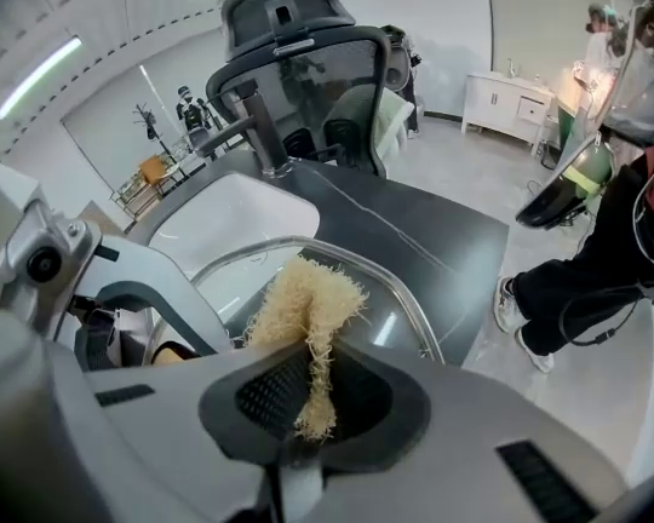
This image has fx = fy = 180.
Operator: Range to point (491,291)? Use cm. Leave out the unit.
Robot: 13.3
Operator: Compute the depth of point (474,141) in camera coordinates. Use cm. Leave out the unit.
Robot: 152.1
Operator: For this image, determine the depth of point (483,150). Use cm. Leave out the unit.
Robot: 140.0
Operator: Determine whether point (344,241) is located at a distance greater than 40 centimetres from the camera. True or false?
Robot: False.
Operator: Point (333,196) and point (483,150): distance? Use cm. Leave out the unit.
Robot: 230.6
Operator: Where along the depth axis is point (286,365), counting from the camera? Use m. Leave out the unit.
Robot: 0.080
